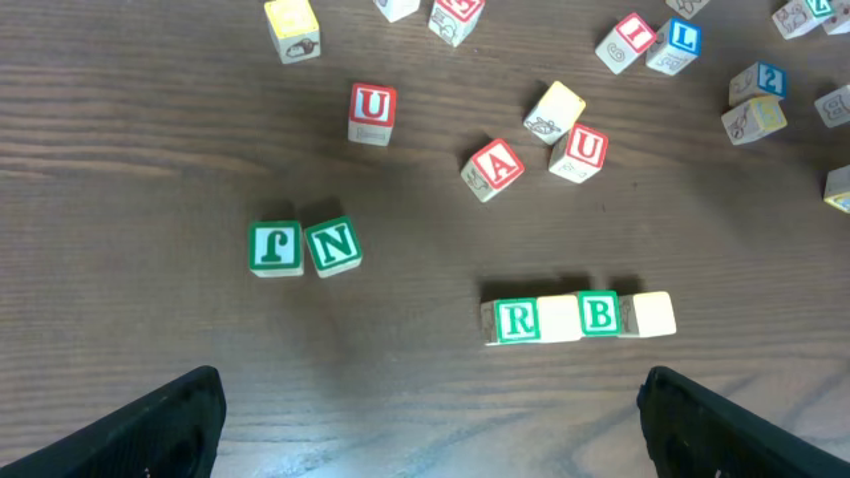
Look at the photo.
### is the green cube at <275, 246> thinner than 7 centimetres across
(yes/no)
yes

